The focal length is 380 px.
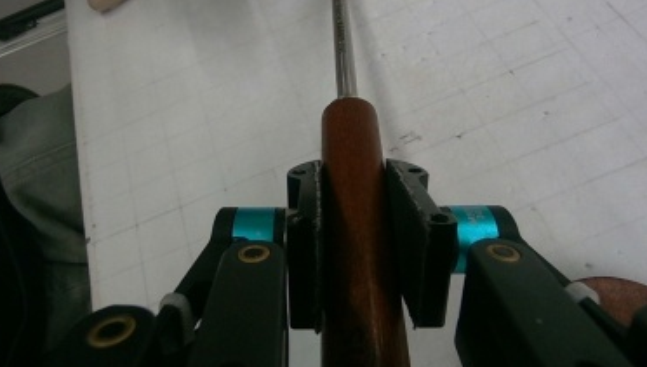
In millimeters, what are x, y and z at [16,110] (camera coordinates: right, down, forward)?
(-247, -59, 295)

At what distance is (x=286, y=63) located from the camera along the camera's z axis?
0.642ft

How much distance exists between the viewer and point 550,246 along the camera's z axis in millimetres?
142

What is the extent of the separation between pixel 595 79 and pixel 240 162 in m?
0.160

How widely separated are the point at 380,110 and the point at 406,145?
0.85 inches

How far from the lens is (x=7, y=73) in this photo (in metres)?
1.192

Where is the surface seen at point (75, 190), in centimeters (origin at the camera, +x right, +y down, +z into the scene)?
(-17.4, 0.5, 26.0)

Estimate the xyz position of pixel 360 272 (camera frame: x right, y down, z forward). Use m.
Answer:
(0.008, 0.020, 0.086)

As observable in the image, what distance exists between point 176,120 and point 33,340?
16.5 cm

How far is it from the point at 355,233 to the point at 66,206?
25.5 cm

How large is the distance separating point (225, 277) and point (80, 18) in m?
0.258

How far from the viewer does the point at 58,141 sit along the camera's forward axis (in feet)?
0.866

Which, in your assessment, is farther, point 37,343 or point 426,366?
point 37,343

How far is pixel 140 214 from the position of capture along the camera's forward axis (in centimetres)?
17.9

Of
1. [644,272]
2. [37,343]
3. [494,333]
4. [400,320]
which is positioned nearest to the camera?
[494,333]

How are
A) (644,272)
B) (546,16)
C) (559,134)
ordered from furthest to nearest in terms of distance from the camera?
1. (546,16)
2. (559,134)
3. (644,272)

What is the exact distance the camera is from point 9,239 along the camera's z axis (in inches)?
9.51

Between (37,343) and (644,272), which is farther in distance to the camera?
(37,343)

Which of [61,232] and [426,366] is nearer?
[426,366]

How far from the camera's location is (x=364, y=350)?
0.078 m

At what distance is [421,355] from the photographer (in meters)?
0.136

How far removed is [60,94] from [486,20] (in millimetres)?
306

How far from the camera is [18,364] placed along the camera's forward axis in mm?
215
